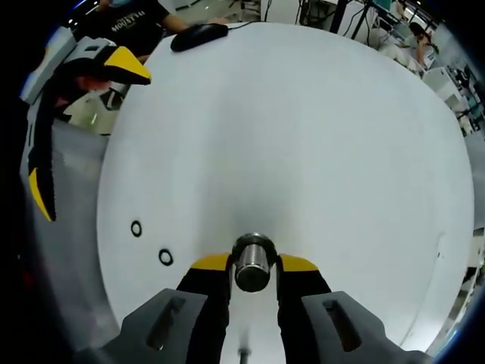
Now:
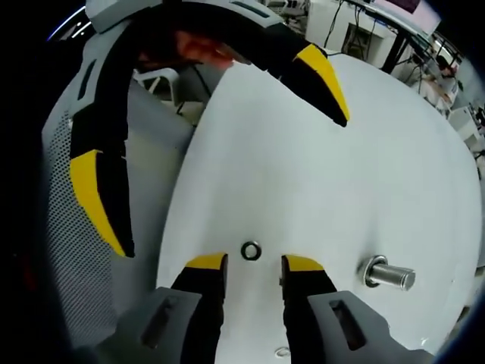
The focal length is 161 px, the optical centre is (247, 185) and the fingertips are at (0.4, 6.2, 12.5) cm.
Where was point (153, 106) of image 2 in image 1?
[73, 131]
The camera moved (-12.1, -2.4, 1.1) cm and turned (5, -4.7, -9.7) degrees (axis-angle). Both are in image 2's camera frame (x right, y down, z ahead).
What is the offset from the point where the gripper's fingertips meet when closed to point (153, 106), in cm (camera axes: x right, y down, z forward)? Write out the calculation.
Same point in image 1: (73, 131)
Lens distortion: too large to triangulate
Depth ≈ 13.3 cm
Right of the camera ≈ -9.9 cm
Down from the camera ≈ -8.3 cm
Offset = (right, down, depth) − fingertips = (-9.9, -8.3, 13.3) − (0.4, 6.2, 12.5) = (-10.3, -14.5, 0.8) cm
If I closed now, would that point be between the fingertips? no
